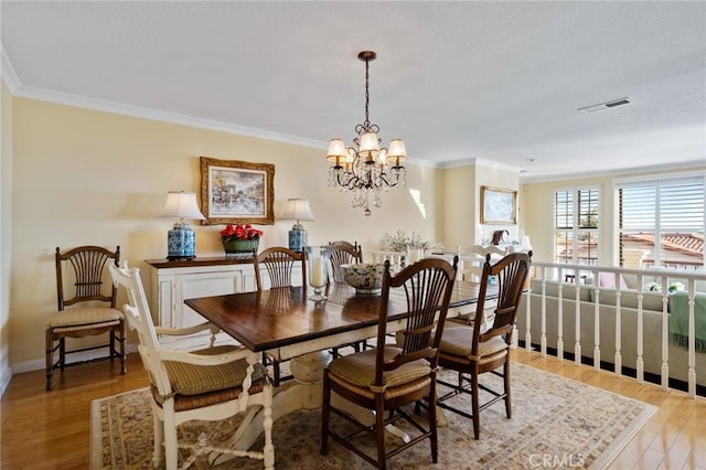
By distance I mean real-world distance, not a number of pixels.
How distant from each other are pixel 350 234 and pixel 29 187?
11.4 feet

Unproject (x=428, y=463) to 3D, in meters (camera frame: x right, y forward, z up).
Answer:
(0.39, 1.86, -1.17)

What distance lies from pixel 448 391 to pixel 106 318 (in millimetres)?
2773

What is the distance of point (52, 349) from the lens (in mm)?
2787

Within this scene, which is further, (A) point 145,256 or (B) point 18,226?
(A) point 145,256

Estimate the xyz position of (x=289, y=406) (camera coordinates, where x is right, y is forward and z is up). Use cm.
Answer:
(-37, 211, -99)

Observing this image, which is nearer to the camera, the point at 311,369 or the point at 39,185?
the point at 311,369

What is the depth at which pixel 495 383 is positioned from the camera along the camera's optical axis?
111 inches

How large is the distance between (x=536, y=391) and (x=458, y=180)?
4.13 meters

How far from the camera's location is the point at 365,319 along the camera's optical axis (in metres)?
1.87

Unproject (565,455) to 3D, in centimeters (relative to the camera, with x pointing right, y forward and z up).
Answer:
(114, 195, -118)

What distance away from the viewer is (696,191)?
6148 mm

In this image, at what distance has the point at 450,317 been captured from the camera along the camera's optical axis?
230cm

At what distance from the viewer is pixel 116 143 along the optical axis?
3.46 metres

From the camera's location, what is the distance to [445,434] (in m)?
2.14

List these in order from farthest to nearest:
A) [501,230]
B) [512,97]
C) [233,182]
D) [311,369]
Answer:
[501,230]
[233,182]
[512,97]
[311,369]

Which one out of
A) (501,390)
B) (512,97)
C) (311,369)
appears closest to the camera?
(311,369)

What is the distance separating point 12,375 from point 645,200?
361 inches

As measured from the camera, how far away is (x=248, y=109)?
3.56m

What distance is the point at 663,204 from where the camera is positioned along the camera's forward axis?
21.3 feet

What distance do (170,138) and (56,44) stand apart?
4.66 feet

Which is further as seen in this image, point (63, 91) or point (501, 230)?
point (501, 230)

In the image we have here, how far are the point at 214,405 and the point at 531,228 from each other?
808cm
